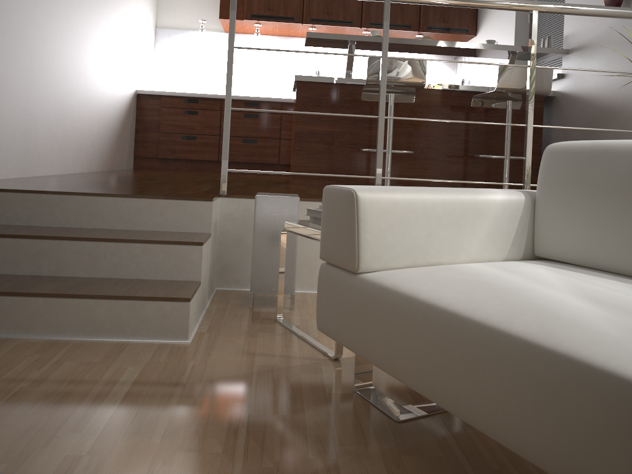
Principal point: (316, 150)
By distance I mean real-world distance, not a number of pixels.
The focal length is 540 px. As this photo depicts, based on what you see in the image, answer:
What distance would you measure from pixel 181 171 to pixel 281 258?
3568mm

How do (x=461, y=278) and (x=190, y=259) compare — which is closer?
(x=461, y=278)

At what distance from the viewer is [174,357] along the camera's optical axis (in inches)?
66.9

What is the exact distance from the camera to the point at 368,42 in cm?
379

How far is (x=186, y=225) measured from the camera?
91.9 inches

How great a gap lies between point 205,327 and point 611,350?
152cm

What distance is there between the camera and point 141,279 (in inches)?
81.1

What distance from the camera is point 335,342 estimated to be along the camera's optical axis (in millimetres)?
1733

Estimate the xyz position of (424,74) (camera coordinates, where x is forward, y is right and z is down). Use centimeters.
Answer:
(335, 67, -47)

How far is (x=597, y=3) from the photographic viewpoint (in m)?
3.53

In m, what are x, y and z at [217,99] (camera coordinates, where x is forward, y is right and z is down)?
(5.54, -1.01, -0.52)

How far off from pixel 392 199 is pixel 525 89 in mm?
2399

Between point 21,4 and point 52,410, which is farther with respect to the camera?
point 21,4

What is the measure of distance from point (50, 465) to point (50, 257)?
3.58ft

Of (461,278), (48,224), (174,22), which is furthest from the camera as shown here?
(174,22)

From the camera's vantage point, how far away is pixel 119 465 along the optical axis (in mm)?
1102

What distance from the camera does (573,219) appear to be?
1.47 metres

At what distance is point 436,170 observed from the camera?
3.97 metres

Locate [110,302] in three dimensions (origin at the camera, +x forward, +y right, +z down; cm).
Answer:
(182, -69, 51)

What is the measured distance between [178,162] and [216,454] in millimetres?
4563

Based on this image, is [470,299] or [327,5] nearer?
[470,299]

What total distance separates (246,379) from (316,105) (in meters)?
2.56

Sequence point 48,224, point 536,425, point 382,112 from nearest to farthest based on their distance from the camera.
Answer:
1. point 536,425
2. point 48,224
3. point 382,112
